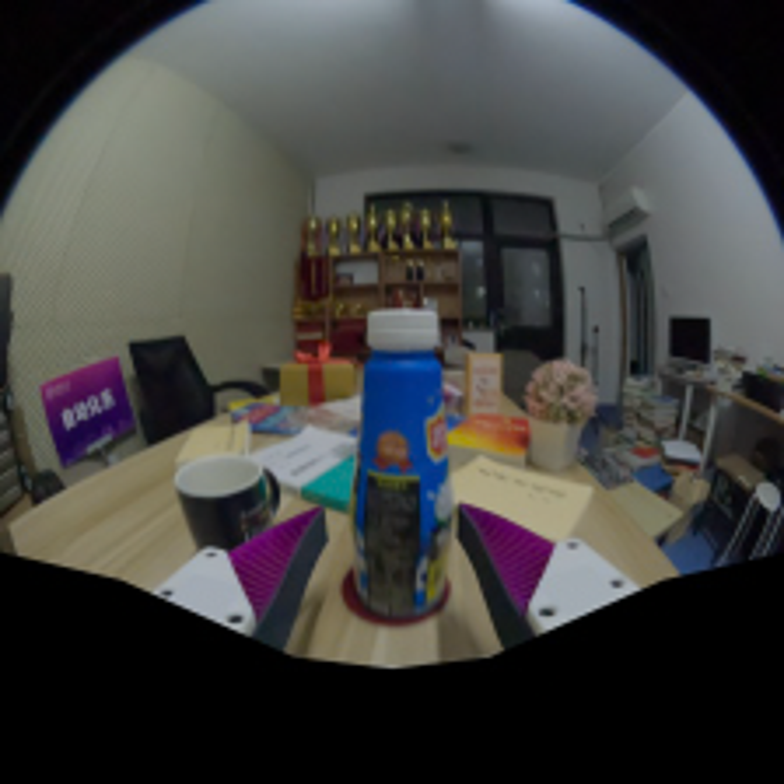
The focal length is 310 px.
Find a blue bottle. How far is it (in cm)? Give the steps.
Location: (404, 530)
Edges: (358, 463), (446, 463)
Size in the image = 446 - 358 = 88 px
True size ≈ 4.7 cm
Depth = focal length * true size / size in the image = 310 * 4.7 / 88 = 16.6 cm
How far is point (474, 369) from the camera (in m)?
0.753
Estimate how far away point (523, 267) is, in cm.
324.1
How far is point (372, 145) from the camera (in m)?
2.549
